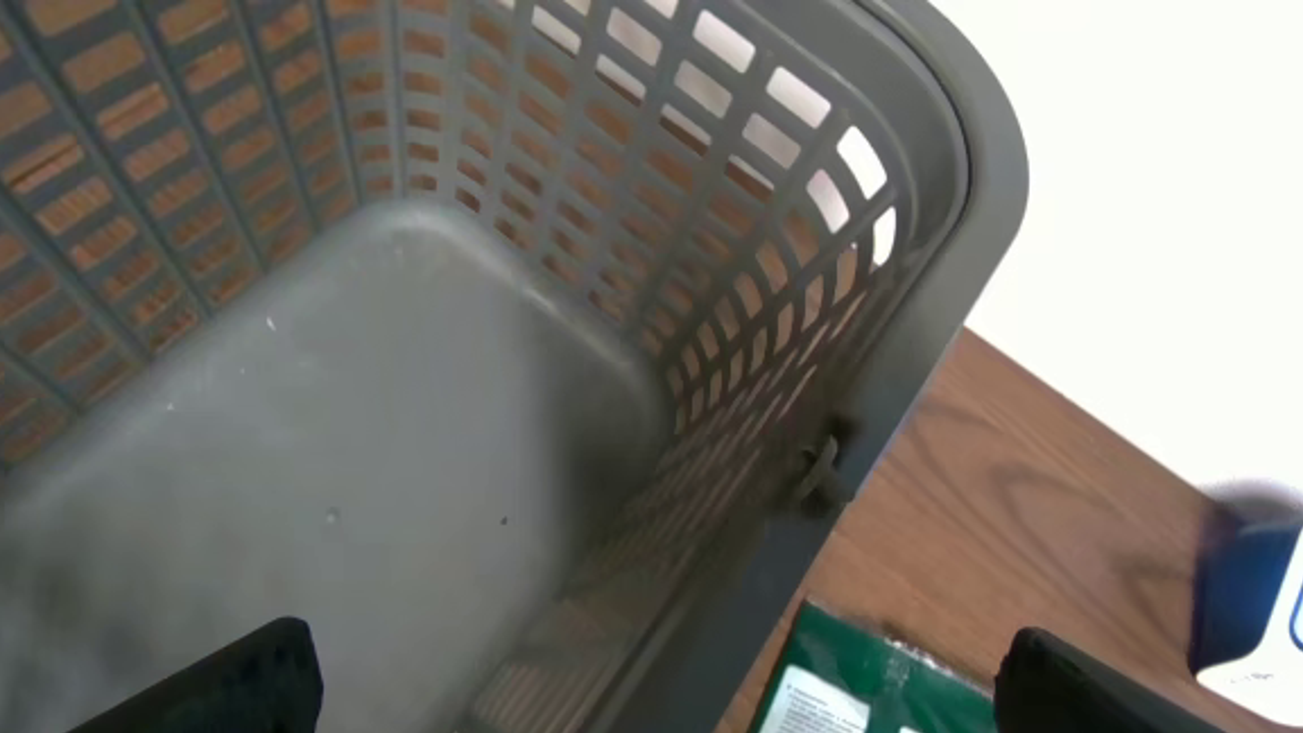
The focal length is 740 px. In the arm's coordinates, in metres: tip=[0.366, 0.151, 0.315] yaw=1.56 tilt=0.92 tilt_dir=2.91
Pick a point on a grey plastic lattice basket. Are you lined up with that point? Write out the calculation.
Grey plastic lattice basket: pixel (623, 218)
Spot straight below the gripper: (484, 721)
Offset right in the picture ≈ 0.037 m
Offset up in the picture ≈ 0.240 m
Picture right, in the arm's axes = (cos(yaw), sin(yaw)) = (cos(1.56), sin(1.56)) = (0.011, 1.000)
Picture up, in the arm's axes = (-sin(yaw), cos(yaw)) = (-1.000, 0.011)
Move = offset right * picture right + offset up * picture up = 0.037 * (0.011, 1.000) + 0.240 * (-1.000, 0.011) = (-0.240, 0.040) m
Target = tip + move = (0.366, 0.151) + (-0.240, 0.040) = (0.126, 0.191) m
Length of the move = sqrt((-0.240)^2 + 0.040^2) = 0.243 m
Lined up (within 0.02 m)? 0.243 >= 0.02, so no
